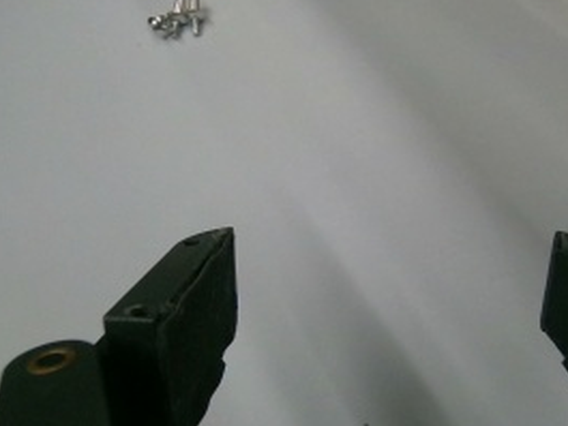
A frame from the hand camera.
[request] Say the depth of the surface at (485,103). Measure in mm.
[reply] 177 mm
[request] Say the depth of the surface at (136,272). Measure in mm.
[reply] 175 mm
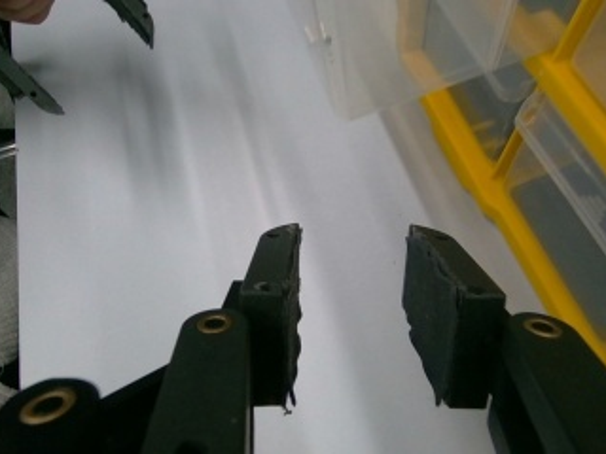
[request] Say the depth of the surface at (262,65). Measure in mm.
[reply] 364 mm
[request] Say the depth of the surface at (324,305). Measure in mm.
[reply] 266 mm
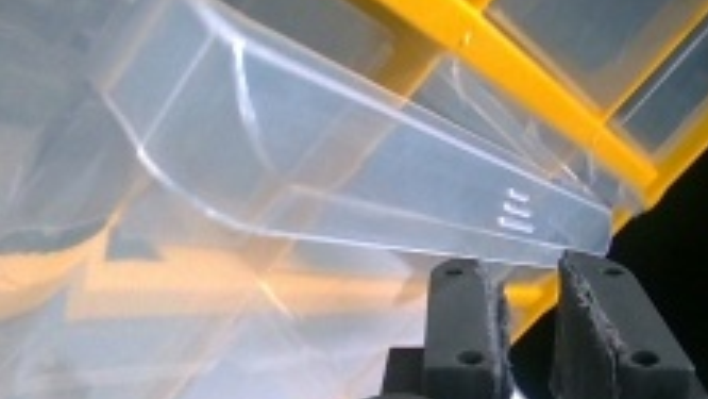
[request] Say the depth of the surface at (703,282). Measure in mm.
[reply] 1220 mm
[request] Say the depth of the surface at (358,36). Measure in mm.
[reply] 168 mm
